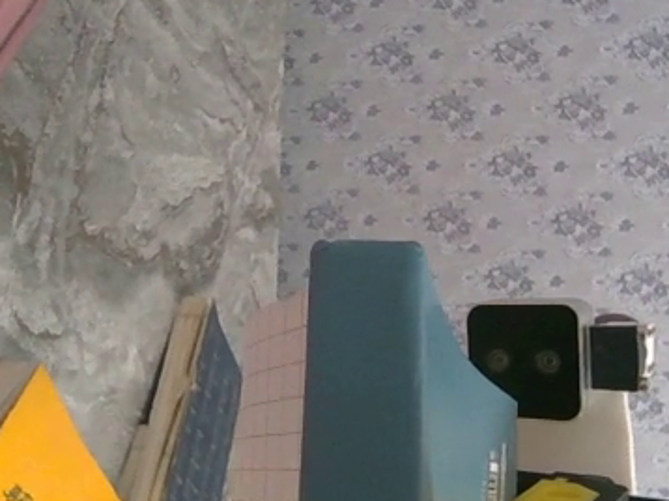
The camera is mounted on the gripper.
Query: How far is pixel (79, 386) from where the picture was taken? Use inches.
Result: Roughly 15.9 inches
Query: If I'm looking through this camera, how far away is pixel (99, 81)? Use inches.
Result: Roughly 16.4 inches
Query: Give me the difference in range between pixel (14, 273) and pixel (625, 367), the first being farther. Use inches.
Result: Roughly 4.1 inches
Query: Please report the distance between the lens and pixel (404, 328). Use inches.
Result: Roughly 3.2 inches
